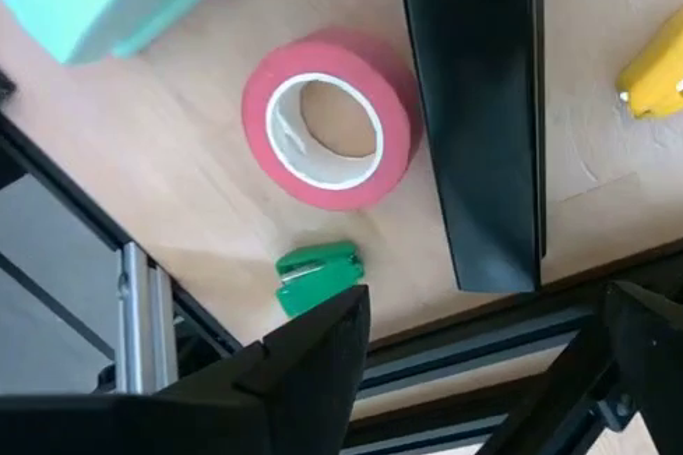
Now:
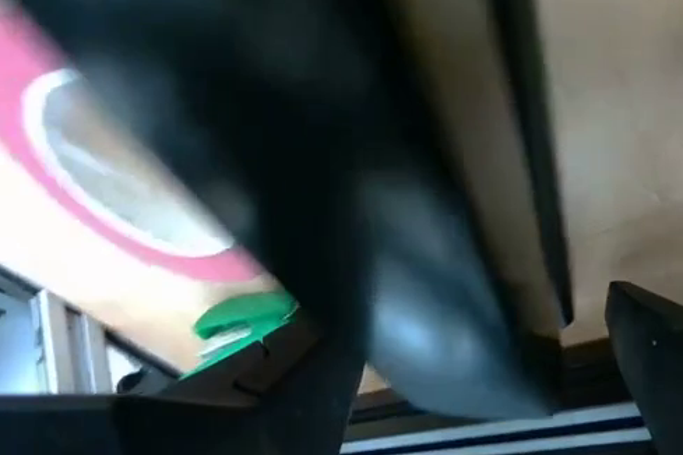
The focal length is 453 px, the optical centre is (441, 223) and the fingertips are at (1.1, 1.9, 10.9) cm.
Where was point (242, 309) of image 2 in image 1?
[316, 251]
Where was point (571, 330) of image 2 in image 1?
[545, 271]
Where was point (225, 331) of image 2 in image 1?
[301, 267]
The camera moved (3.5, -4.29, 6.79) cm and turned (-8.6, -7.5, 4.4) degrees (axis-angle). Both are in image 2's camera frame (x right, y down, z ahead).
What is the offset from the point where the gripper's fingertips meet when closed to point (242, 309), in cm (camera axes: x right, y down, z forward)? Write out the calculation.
In image 1: (316, 251)
Lens distortion: small
With the camera's turn undone = (316, 251) rotated by (8.6, 7.5, -4.4) degrees = (378, 190)
Disparity in x = 378 - 242 = 136 px
Pixels from centre = 378 - 441 = -63 px
Depth = (focal length * move right - pixels from centre * move ahead) / disparity = (453 * 3.5 - (-63) * 6.79) / 136 = (1585.5 - (-427.77)) / 136 = 2013.27 / 136 = 14.8 cm
Right of the camera = (x - centre x) * depth / focal length = (242 - 441) * 14.8 / 453 = -6.5 cm
Down from the camera = (y - centre y) * depth / focal length = (309 - 223) * 14.8 / 453 = 2.8 cm
From the fingertips = (right, down, depth) - fingertips = (-6.5, 2.8, 14.8) - (1.1, 1.9, 10.9) = (-7.6, 0.9, 3.9) cm
If I closed now, would that point be between the fingertips? no
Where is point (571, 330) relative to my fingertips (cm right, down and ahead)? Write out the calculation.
In image 1: (545, 271)
Lens distortion: small
With the camera's turn undone = (545, 271) rotated by (8.6, 7.5, -4.4) degrees = (610, 193)
Disparity in y = 193 - 330 = -137 px
Pixels from centre = 193 - 223 = -30 px
Depth = (focal length * move down - pixels from centre * move ahead) / disparity = (453 * (-4.29) - (-30) * 6.79) / (-137) = (-1943.37 - (-203.7)) / (-137) = -1739.67 / (-137) = 12.7 cm
Right of the camera = (x - centre x) * depth / focal length = (571 - 441) * 12.7 / 453 = 3.6 cm
Down from the camera = (y - centre y) * depth / focal length = (330 - 223) * 12.7 / 453 = 3.0 cm
From the fingertips = (right, down, depth) - fingertips = (3.6, 3.0, 12.7) - (1.1, 1.9, 10.9) = (2.5, 1.1, 1.8) cm
If I closed now, would that point be between the fingertips? maybe
